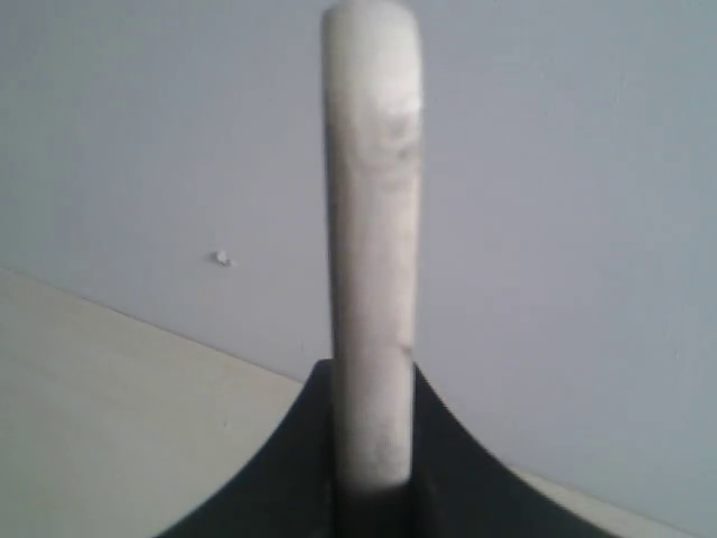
The spot at [606, 247] is at a depth of 33.5 centimetres.
Measured from the camera, the farther of the spot at [134, 437] and the spot at [75, 262] is the spot at [75, 262].
The extra depth of the spot at [110, 195] over the spot at [640, 319] is 17.2 centimetres.
Measured from the camera, the spot at [389, 204] is 6.5 centimetres away.
The distance between the lens and the spot at [453, 25] is 30.4 centimetres.
From the spot at [110, 195] to the spot at [75, 262] it is 13.1 centimetres.
The real-world distance between the spot at [134, 437] and the spot at [640, 319] is approximately 42.0 centimetres.
As the crow flies, the spot at [453, 25] to the spot at [606, 247] is 15.9 centimetres.
